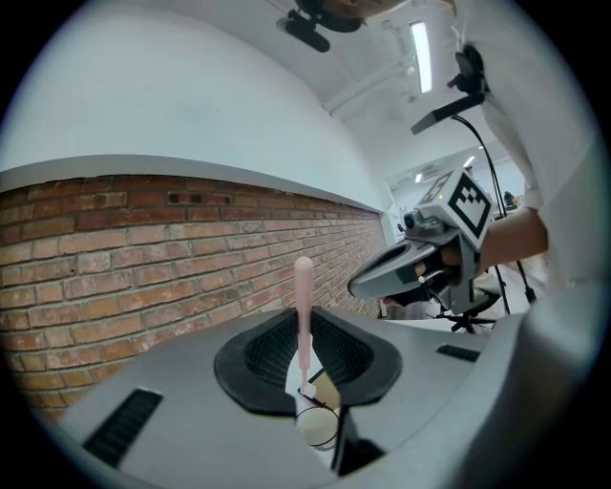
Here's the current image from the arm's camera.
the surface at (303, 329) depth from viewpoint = 10.3 cm
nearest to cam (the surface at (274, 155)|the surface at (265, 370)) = the surface at (265, 370)
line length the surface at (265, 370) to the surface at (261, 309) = 49.1 cm
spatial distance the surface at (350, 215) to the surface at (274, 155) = 112.2 cm
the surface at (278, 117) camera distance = 65.3 cm
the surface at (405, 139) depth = 219.7 cm
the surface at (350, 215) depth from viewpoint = 148.1 cm
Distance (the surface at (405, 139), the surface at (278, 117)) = 301.9 cm
